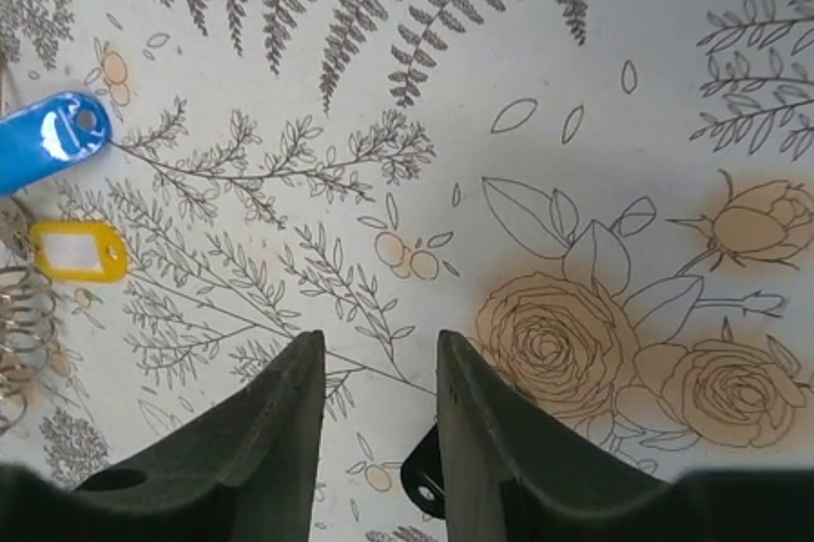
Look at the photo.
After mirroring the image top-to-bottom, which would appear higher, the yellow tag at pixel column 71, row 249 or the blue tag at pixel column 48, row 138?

The yellow tag

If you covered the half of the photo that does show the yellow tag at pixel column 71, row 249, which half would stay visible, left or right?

Right

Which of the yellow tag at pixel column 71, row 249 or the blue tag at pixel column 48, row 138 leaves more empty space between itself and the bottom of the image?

The blue tag

